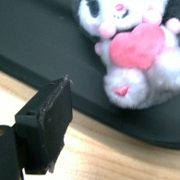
### What's the distance between point (35, 84) and the plush toy located at (137, 42) (millimeters)? Return JSON.
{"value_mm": 84}

### Quick one: depth of point (108, 127) (millimeters)? Return JSON.
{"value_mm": 149}

### distance camera point (16, 34)
Measure in millimeters. Return JSON.
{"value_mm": 170}

### Camera distance of the plush toy located at (137, 42) (millimeters)? Return JSON.
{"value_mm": 107}

### Find the depth of point (35, 84). Measure in millimeters. Return JSON.
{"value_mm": 156}

